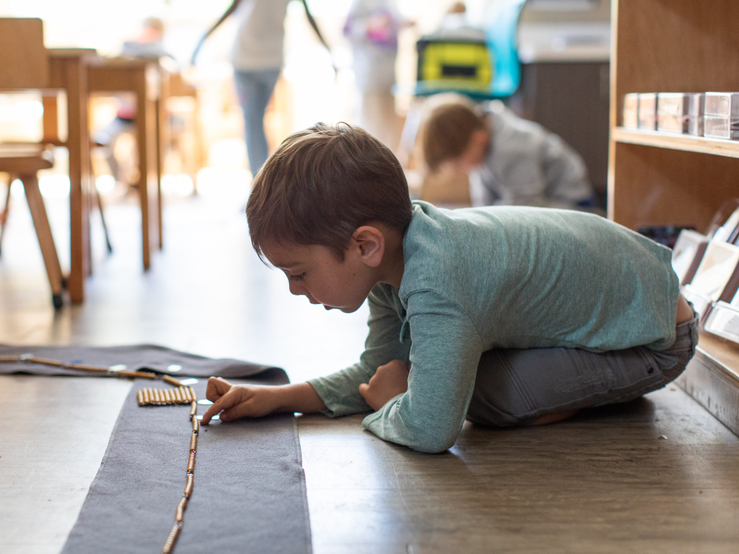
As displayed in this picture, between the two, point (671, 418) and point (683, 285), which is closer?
point (671, 418)

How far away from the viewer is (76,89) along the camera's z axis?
213cm

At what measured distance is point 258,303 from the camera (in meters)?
2.16

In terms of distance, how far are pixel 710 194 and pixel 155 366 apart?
4.18 ft

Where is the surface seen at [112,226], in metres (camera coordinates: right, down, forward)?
(-1.18, -0.23, 3.69)

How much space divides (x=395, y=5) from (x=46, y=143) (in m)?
2.00

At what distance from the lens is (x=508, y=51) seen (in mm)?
3863

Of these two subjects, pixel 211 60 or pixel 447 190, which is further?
pixel 211 60

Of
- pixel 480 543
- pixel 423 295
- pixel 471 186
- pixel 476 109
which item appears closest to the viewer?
pixel 480 543

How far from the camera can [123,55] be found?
306 centimetres

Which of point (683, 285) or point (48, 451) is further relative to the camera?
point (683, 285)

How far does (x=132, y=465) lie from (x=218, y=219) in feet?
9.57

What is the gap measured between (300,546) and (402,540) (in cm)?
11

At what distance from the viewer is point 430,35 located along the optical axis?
3.99 m

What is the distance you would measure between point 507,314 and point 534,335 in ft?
0.28

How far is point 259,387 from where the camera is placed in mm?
1277

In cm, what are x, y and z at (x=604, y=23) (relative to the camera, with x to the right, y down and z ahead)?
(135, -146, 464)

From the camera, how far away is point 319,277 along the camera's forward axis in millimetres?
1094

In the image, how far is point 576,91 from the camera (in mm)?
3883

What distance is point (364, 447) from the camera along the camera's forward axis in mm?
1159

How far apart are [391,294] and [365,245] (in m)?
0.18

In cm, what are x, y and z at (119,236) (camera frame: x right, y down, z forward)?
(-106, -17, 342)

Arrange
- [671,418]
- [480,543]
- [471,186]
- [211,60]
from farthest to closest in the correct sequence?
[211,60], [471,186], [671,418], [480,543]
